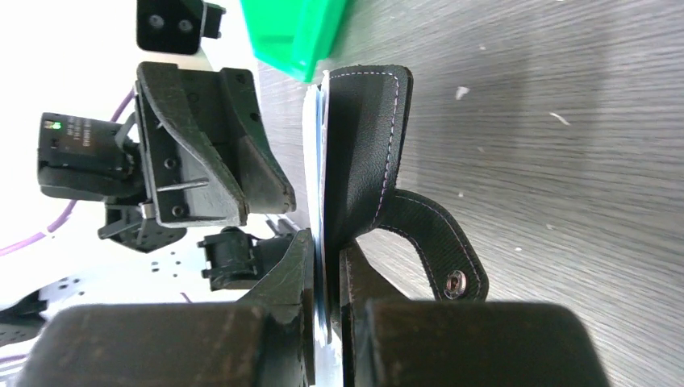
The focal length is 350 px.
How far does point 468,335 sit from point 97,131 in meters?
0.307

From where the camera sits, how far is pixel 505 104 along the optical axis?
18.1 centimetres

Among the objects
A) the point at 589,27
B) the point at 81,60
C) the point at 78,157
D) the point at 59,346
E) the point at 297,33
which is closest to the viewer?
the point at 59,346

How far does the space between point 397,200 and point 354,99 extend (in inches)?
1.62

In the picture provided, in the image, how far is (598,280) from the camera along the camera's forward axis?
0.491 feet

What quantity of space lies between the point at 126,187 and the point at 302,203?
0.285m

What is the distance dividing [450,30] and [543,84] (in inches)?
2.93

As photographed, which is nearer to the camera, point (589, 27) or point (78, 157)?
point (589, 27)

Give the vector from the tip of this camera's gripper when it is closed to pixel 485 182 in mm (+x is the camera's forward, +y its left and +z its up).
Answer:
(52, -88, 27)

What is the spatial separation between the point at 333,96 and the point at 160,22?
0.585 feet

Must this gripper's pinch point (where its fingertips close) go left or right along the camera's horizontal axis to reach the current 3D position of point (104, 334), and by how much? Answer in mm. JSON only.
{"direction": "left", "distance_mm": 19}

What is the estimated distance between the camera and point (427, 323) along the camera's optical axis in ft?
0.108

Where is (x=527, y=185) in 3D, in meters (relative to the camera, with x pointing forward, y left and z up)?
(0.176, -0.096, 0.007)

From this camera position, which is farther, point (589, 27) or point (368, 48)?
point (368, 48)

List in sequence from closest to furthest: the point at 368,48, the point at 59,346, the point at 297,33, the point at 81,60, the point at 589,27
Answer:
the point at 59,346, the point at 589,27, the point at 368,48, the point at 297,33, the point at 81,60

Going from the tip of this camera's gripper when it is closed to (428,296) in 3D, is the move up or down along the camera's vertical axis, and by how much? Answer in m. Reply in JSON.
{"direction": "down", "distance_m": 0.058}

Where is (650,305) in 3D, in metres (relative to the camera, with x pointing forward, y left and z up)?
(0.133, -0.121, -0.042)

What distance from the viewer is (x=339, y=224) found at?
0.117 meters

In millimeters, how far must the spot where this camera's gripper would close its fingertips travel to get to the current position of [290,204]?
44

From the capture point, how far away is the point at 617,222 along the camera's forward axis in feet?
0.459

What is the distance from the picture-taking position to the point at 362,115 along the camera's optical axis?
0.364 feet

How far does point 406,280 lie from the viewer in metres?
0.294

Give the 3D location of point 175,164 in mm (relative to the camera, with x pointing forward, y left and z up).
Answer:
(215, 100, 20)

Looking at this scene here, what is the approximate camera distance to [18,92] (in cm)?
62.0

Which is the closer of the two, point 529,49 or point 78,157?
point 529,49

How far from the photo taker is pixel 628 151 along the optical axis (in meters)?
0.133
